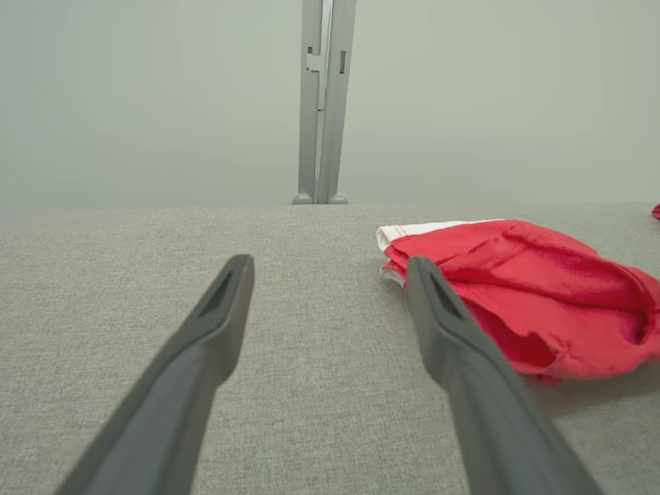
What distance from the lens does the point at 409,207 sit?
1.482 feet

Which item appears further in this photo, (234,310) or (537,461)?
(234,310)

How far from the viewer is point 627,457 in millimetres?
199

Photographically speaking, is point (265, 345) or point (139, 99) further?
point (139, 99)

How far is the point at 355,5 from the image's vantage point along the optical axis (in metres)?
0.596

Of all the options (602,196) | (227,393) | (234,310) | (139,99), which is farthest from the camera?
(602,196)

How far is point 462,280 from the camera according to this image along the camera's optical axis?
9.83 inches

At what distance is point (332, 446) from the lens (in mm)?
190

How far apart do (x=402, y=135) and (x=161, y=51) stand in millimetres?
438

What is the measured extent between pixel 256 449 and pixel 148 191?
24.93 inches

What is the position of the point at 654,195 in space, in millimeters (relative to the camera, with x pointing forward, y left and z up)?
(933, -796, 128)

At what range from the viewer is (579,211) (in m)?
0.476

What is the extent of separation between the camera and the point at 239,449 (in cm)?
18.5

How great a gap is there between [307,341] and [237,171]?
1.758 feet

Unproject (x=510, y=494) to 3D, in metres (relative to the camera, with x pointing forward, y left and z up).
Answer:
(0.057, -0.027, -0.037)

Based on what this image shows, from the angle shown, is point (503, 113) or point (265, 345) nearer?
point (265, 345)

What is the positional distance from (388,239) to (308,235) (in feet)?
0.322

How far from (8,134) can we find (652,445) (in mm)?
868

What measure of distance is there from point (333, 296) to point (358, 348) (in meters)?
0.053

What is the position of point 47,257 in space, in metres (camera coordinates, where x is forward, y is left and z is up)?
(0.308, 0.237, -0.008)

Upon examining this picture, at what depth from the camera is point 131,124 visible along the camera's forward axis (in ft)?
2.078

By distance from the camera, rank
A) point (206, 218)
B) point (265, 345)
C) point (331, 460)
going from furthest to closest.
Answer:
point (206, 218)
point (265, 345)
point (331, 460)

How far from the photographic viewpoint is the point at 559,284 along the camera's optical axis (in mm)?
238
